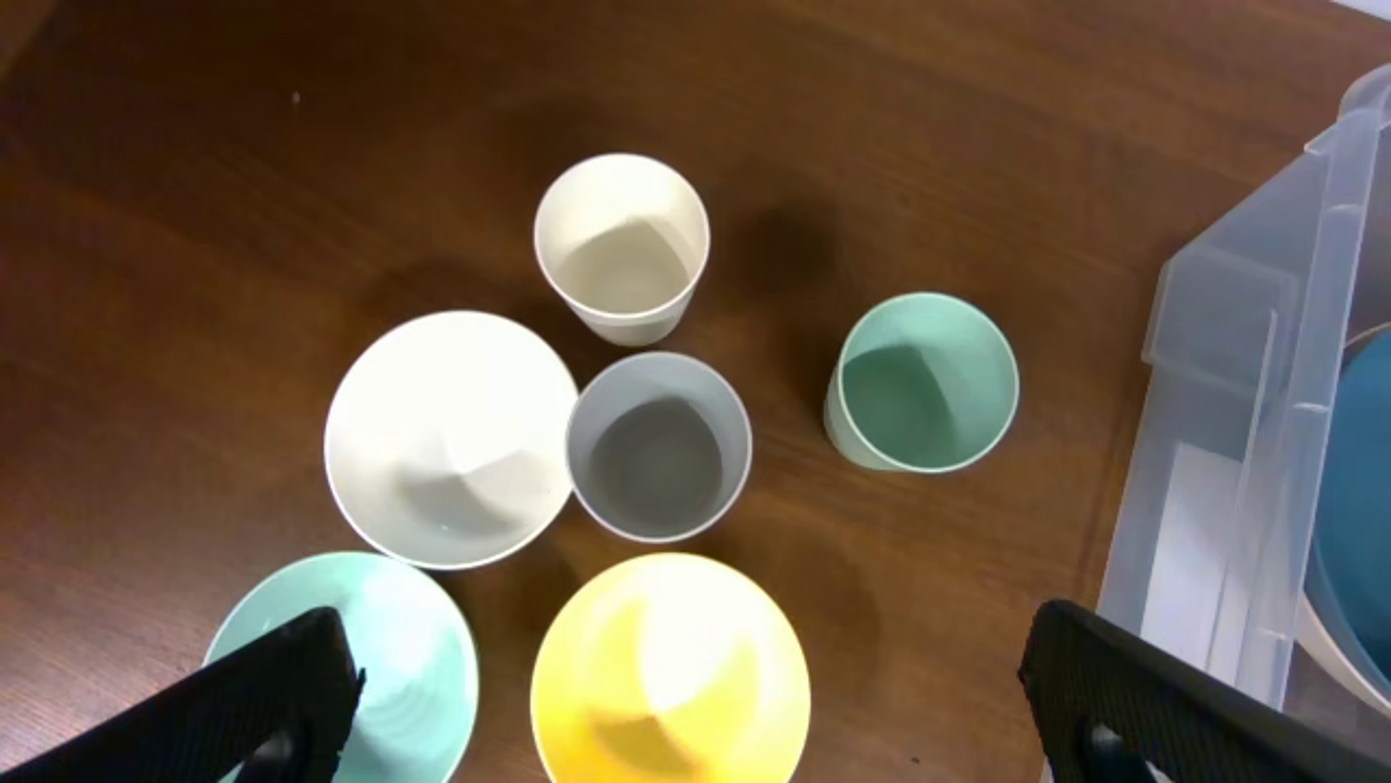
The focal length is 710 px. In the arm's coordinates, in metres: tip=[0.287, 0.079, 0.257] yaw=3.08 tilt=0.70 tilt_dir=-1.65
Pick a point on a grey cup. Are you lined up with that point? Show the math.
Grey cup: at (659, 442)
Where the gripper would land if lowered vertically: (684, 591)
Offset right in the image ≈ -0.014 m
Offset up in the image ≈ 0.074 m
Image right, in the arm's axes = (cos(yaw), sin(yaw)) = (cos(3.08), sin(3.08)) = (-0.998, 0.062)
Image up, in the arm's axes = (-sin(yaw), cos(yaw)) = (-0.062, -0.998)
Move = offset right × image right + offset up × image up = -0.014 × (-0.998, 0.062) + 0.074 × (-0.062, -0.998) = (0.009, -0.075) m
Goal = tip + move = (0.287, 0.079) + (0.009, -0.075) = (0.296, 0.004) m
Distance to move = √(0.009² + (-0.075)²) = 0.076 m
Lined up (within 0.02 m)? 0.076 ≥ 0.02, so no
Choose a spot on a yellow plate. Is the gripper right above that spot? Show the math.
Yellow plate: at (668, 681)
Where the gripper would land if lowered vertically: (684, 591)
Offset right in the image ≈ -0.007 m
Offset up in the image ≈ -0.045 m
Image right, in the arm's axes = (cos(yaw), sin(yaw)) = (cos(3.08), sin(3.08)) = (-0.998, 0.062)
Image up, in the arm's axes = (-sin(yaw), cos(yaw)) = (-0.062, -0.998)
Move = offset right × image right + offset up × image up = -0.007 × (-0.998, 0.062) + (-0.045) × (-0.062, -0.998) = (0.010, 0.044) m
Goal = tip + move = (0.287, 0.079) + (0.010, 0.044) = (0.297, 0.123) m
Distance to move = √(0.010² + 0.044²) = 0.045 m
Lined up (within 0.02 m)? 0.045 ≥ 0.02, so no
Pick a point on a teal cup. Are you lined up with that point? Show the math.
Teal cup: at (924, 381)
Where the gripper would land if lowered vertically: (684, 591)
Offset right in the image ≈ 0.125 m
Offset up in the image ≈ 0.106 m
Image right, in the arm's axes = (cos(yaw), sin(yaw)) = (cos(3.08), sin(3.08)) = (-0.998, 0.062)
Image up, in the arm's axes = (-sin(yaw), cos(yaw)) = (-0.062, -0.998)
Move = offset right × image right + offset up × image up = 0.125 × (-0.998, 0.062) + 0.106 × (-0.062, -0.998) = (-0.131, -0.098) m
Goal = tip + move = (0.287, 0.079) + (-0.131, -0.098) = (0.156, -0.019) m
Distance to move = √((-0.131)² + (-0.098)²) = 0.164 m
Lined up (within 0.02 m)? 0.164 ≥ 0.02, so no
